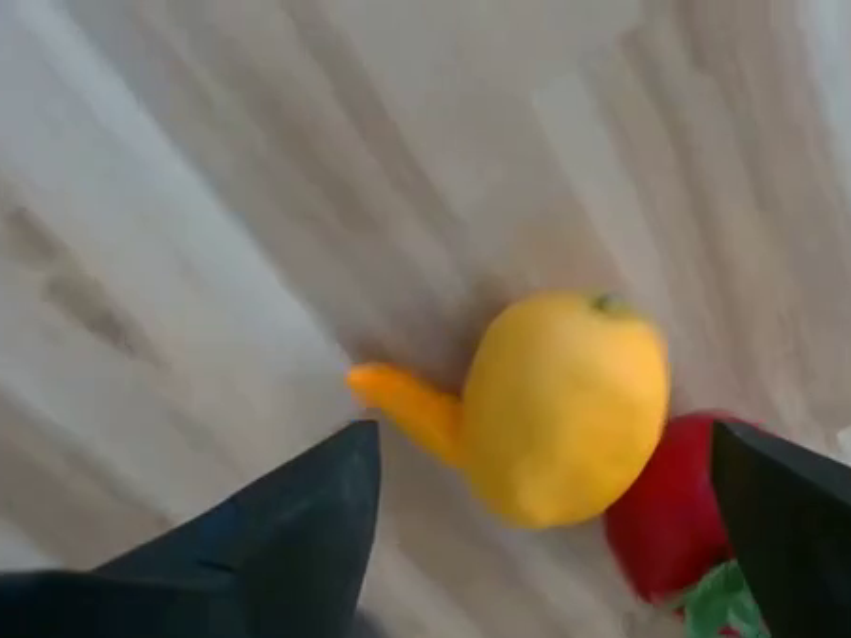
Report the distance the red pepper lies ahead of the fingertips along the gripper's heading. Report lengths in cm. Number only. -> 6.5
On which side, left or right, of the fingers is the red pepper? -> right
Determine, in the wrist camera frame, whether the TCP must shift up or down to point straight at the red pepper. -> down
